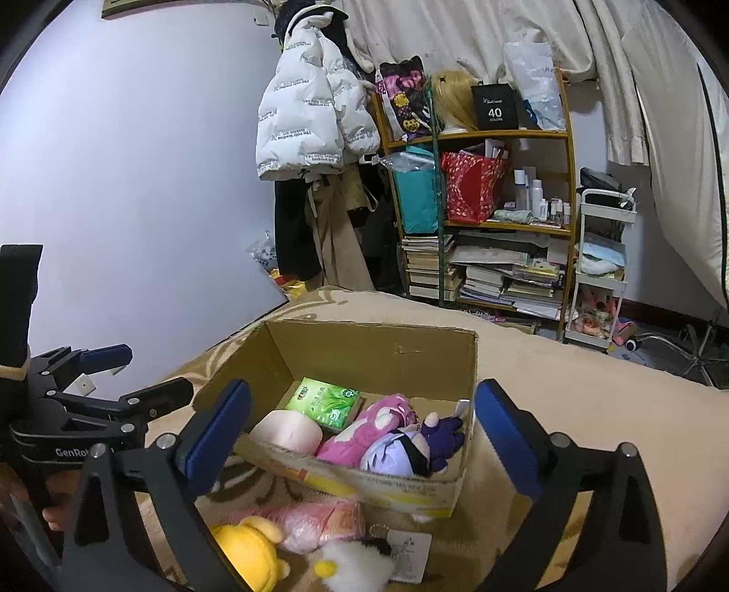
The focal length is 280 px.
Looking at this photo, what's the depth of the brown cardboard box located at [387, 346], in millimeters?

~283 mm

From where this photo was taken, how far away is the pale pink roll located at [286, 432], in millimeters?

~234 mm

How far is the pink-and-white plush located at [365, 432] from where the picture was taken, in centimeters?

~23.8 cm

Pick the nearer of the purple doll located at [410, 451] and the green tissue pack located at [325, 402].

the purple doll

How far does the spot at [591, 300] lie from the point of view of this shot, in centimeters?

~84.3 cm

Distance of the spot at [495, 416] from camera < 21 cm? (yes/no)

yes

